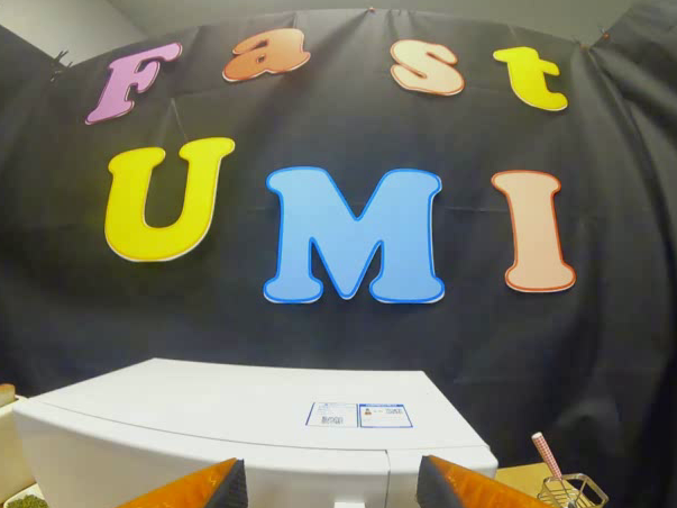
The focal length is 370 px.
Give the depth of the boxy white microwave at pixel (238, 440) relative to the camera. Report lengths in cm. 20.4 centimeters.
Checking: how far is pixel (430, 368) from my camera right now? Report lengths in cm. 61.9 centimeters.
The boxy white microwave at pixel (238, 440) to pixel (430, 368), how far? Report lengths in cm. 48.7 centimeters.
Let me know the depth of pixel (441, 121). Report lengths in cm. 75.5 centimeters.
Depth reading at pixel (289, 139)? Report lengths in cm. 74.2 centimeters.
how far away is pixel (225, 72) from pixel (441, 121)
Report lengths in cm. 55.3 centimeters.
